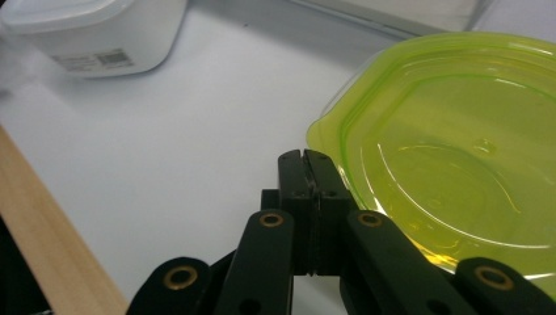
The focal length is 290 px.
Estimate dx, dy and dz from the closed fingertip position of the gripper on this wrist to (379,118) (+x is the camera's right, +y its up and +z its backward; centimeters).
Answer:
(5.4, 3.0, -6.2)

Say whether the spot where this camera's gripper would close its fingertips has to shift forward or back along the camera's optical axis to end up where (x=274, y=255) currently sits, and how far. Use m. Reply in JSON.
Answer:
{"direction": "back", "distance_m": 0.053}

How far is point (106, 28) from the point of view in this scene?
196 mm

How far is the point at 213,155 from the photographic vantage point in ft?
0.64

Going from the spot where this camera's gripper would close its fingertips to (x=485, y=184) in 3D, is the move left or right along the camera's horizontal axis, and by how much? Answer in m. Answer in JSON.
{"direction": "right", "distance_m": 0.093}

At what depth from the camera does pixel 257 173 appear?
0.18m

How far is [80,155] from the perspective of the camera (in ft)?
0.72

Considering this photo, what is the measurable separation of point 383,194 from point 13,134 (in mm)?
300

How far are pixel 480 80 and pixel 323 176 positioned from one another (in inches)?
5.64

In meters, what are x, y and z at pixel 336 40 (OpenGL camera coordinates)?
(0.045, 0.090, -0.218)

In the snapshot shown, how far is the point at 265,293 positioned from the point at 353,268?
28 millimetres

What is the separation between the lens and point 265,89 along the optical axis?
210 mm

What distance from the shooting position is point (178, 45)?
254mm

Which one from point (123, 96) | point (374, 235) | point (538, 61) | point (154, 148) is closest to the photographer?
point (374, 235)

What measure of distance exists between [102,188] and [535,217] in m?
0.25

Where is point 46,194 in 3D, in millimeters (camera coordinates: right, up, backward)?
(-186, -30, -227)

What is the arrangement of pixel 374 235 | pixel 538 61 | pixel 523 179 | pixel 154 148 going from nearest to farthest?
pixel 374 235
pixel 523 179
pixel 538 61
pixel 154 148

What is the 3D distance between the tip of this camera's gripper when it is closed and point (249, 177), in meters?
0.07

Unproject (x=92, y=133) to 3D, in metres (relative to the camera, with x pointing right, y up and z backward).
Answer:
(-0.149, 0.019, -0.227)

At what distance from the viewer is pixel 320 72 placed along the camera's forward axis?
0.680ft

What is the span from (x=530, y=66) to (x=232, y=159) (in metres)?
0.18

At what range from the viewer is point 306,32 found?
0.751 feet

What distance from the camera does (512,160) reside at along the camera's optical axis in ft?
0.47

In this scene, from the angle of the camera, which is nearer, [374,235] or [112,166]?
[374,235]

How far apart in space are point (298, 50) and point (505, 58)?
0.13m

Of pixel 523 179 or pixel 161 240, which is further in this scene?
pixel 161 240

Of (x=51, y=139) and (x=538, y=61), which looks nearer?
(x=538, y=61)
